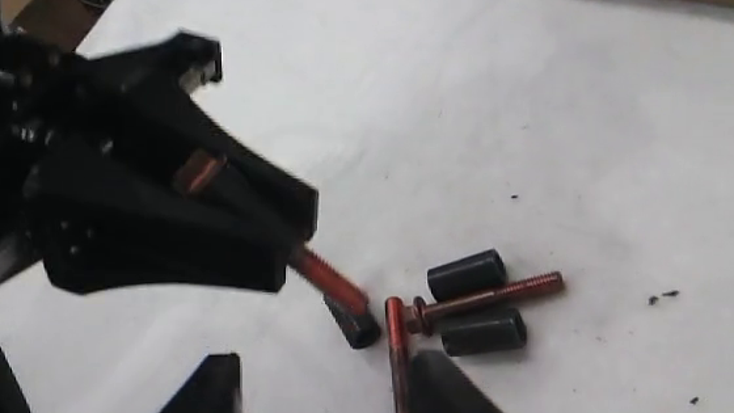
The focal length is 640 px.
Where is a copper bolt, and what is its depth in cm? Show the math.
Pixel: (421, 316)
Edge pixels: (405, 319), (561, 290)
Size in the image = √((561 - 405)² + (319 - 290)²) = 159 px
Physical size ≈ 7.2 cm
Depth = focal length × physical size / size in the image = 640 × 7.2 / 159 = 29.0 cm
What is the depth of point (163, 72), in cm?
17.7
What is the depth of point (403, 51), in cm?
40.8
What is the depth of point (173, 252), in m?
0.175
